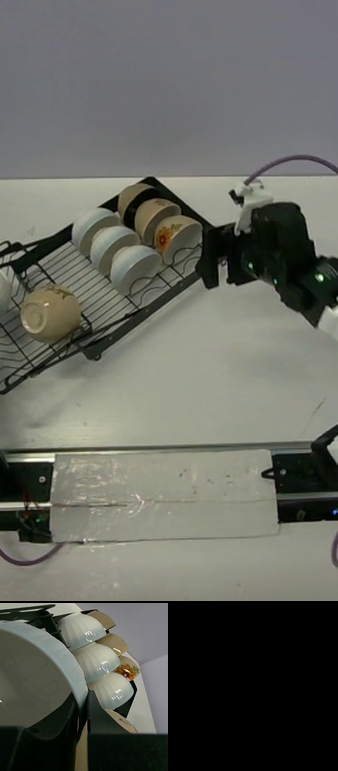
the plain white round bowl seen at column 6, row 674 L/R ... left
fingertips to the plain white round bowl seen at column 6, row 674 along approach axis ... 0.8 inches
